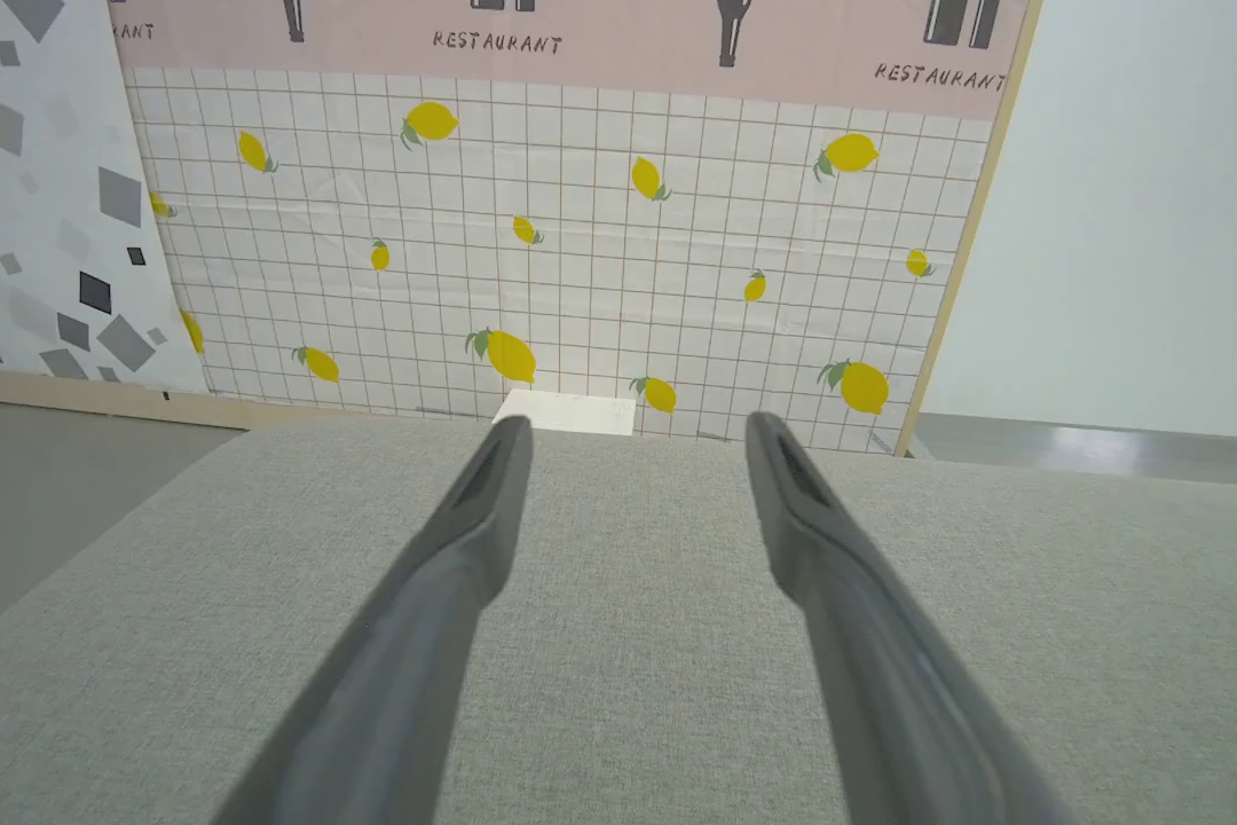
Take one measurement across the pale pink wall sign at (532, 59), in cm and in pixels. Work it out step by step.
True span ≈ 123.4 cm
Endpoints: (123, 59), (1010, 59)
Span in the image = 1010 - 123 = 887 px
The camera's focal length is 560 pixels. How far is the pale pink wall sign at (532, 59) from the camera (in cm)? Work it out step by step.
Depth = focal length * true span / span in the image = 560 * 123.4 / 887 = 77.9 cm
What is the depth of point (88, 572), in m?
0.303
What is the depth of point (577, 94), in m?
0.772
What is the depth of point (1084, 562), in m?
0.327
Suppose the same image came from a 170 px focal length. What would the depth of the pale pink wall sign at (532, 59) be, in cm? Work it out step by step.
Depth = focal length * true span / span in the image = 170 * 123.4 / 887 = 23.7 cm
